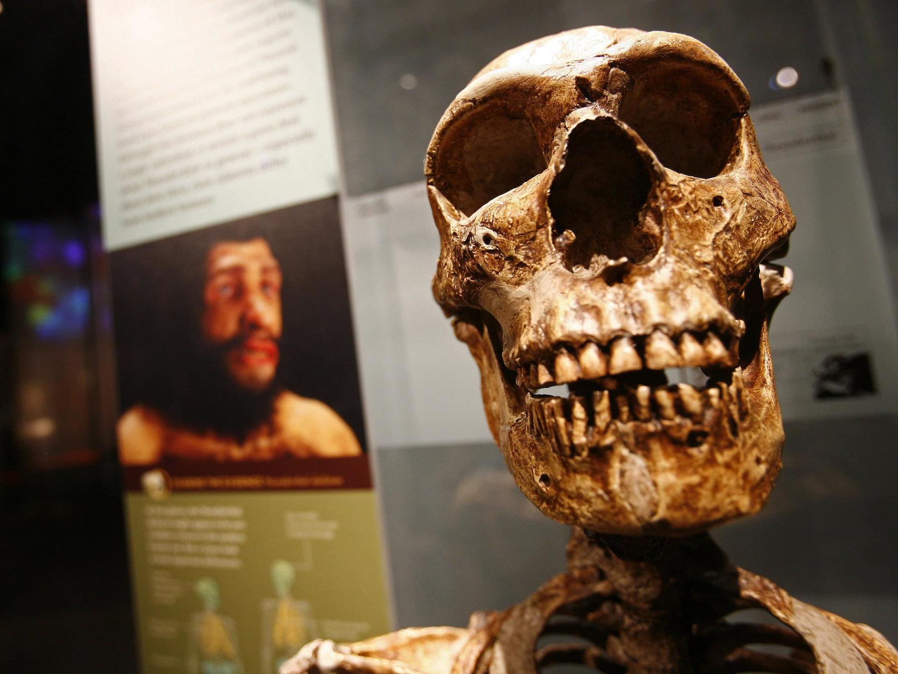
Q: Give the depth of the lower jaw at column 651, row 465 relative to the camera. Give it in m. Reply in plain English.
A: 0.247 m from the camera.
